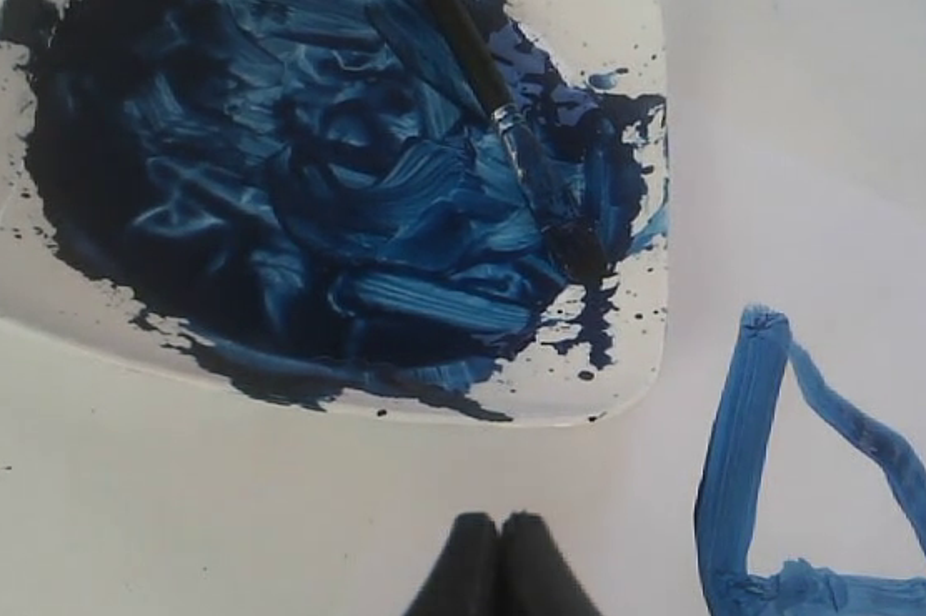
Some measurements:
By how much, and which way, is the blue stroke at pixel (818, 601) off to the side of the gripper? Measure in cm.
11.0 cm to the right
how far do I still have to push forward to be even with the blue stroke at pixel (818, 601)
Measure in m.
0.134 m
